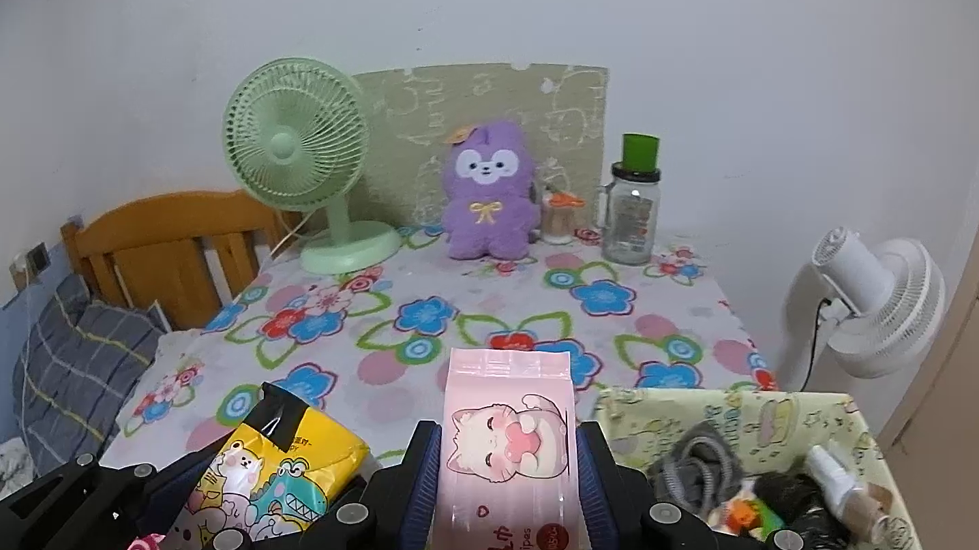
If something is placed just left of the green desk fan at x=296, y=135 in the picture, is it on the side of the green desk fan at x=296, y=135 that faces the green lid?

no

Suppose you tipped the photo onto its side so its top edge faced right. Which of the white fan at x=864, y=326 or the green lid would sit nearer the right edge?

the green lid

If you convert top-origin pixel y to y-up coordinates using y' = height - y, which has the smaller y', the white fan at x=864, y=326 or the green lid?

the white fan

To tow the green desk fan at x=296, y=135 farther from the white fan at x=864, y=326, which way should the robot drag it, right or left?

left

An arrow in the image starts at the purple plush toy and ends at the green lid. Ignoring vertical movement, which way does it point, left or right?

right

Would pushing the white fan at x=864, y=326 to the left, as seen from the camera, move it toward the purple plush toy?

yes

